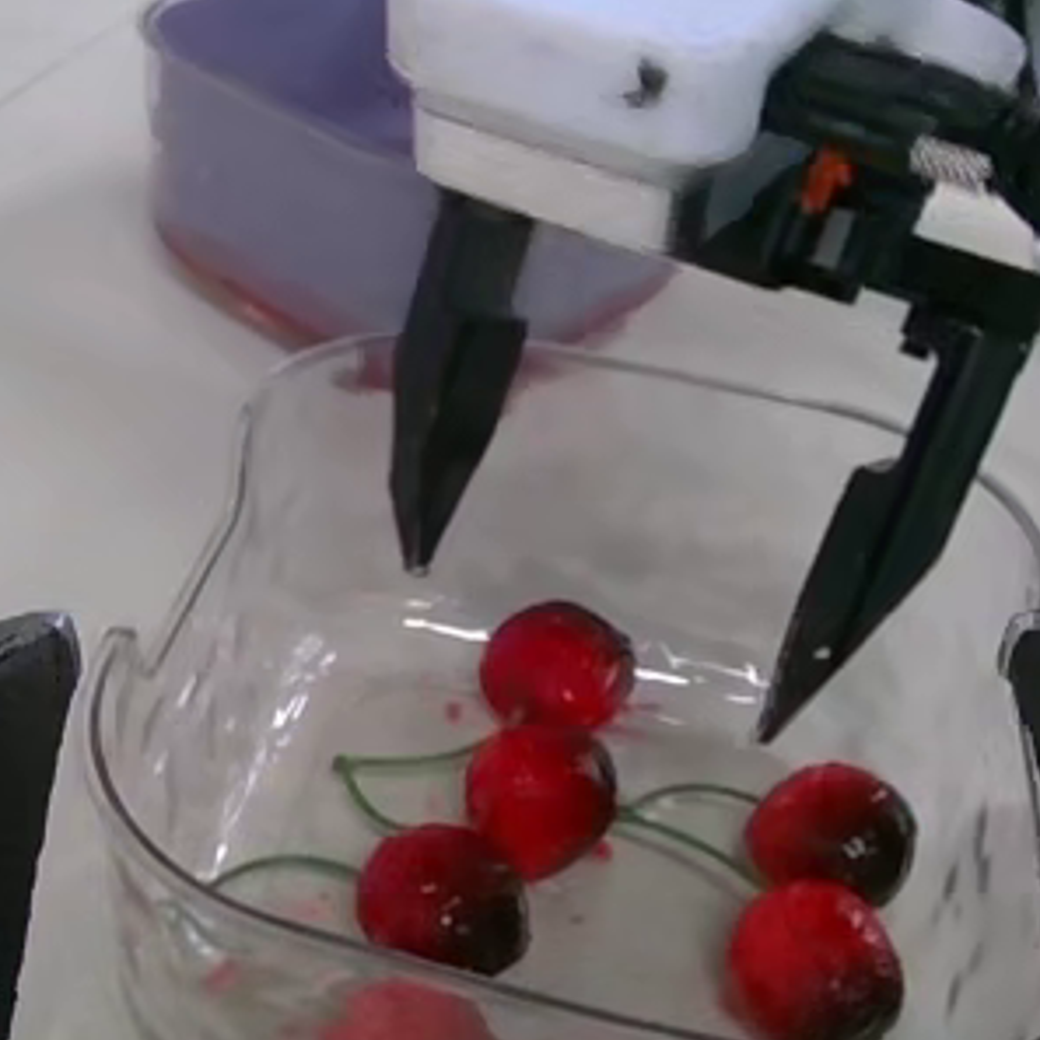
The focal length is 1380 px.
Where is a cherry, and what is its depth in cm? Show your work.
Position in the image: (817, 985)
Edges: (728, 963), (899, 974)
Size in the image = sqrt((899 - 728)^2 + (974 - 963)^2) = 171 px
True size: about 2.8 cm
Depth = focal length * true size / size in the image = 1380 * 2.8 / 171 = 22.6 cm
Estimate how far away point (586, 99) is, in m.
0.15
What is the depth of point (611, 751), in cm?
27.8
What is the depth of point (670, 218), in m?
0.16
